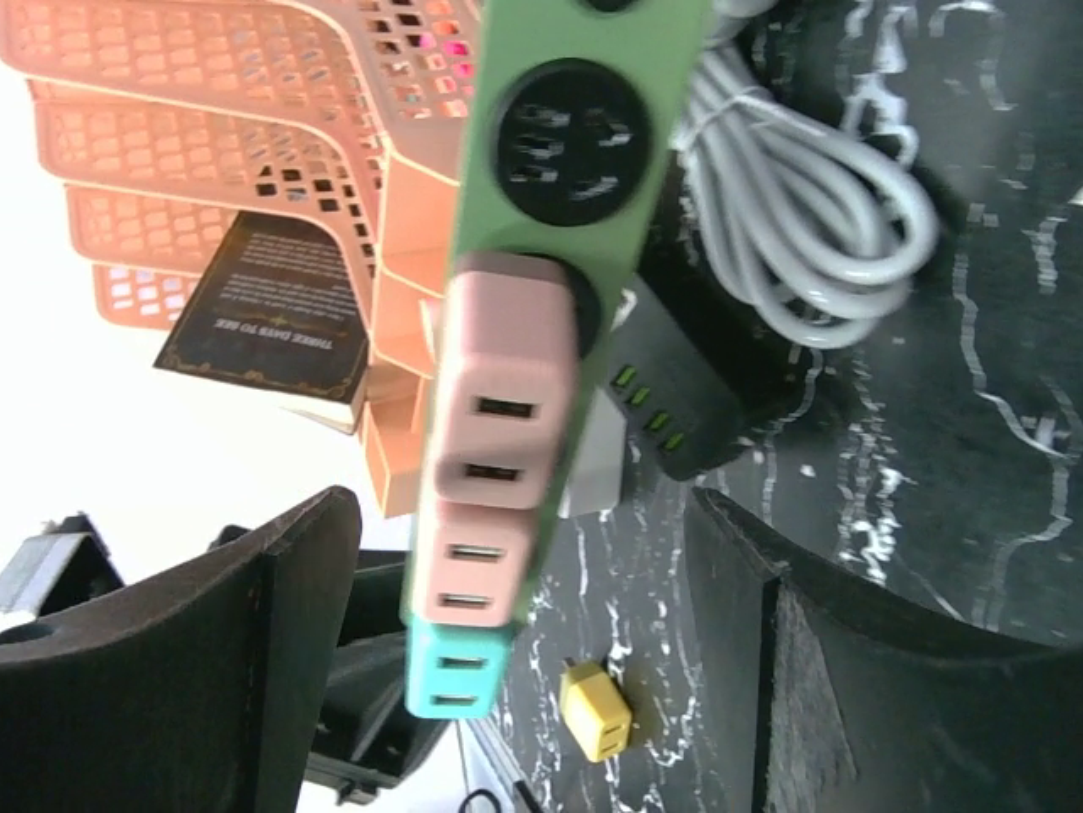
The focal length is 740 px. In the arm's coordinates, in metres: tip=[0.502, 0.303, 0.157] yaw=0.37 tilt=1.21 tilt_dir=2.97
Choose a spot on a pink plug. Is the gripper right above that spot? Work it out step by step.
Pink plug: at (506, 390)
Spot straight below the gripper: (973, 404)
Offset right in the image ≈ 0.000 m
Offset up in the image ≈ 0.024 m
Image right, in the arm's axes = (cos(yaw), sin(yaw)) = (cos(0.37), sin(0.37)) = (0.932, 0.362)
Image up, in the arm's axes = (-sin(yaw), cos(yaw)) = (-0.362, 0.932)
Move = offset right × image right + offset up × image up = 0.000 × (0.932, 0.362) + 0.024 × (-0.362, 0.932) = (-0.009, 0.022) m
New position = tip + move = (0.502, 0.303) + (-0.009, 0.022) = (0.493, 0.325) m
Distance to move = √((-0.009)² + 0.022²) = 0.024 m
Lined up (within 0.02 m)? 0.024 ≥ 0.02, so no
